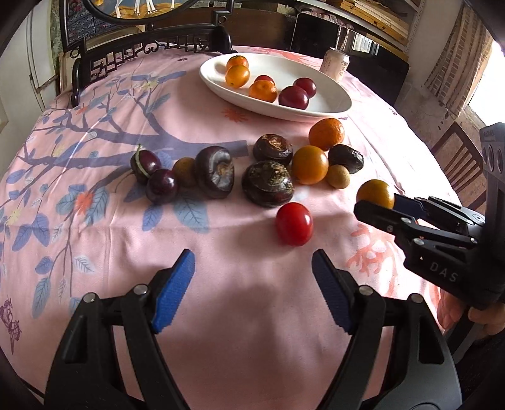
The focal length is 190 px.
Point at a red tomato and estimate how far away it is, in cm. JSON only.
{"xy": [293, 219], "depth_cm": 13.3}
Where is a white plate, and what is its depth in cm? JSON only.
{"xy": [330, 101], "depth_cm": 29.0}
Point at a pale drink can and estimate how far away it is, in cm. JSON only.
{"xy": [335, 61], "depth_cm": 35.2}
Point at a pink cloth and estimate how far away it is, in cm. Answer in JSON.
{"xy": [253, 336], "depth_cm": 10.4}
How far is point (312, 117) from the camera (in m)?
0.207
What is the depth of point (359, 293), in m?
0.069
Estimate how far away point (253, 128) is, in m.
0.217
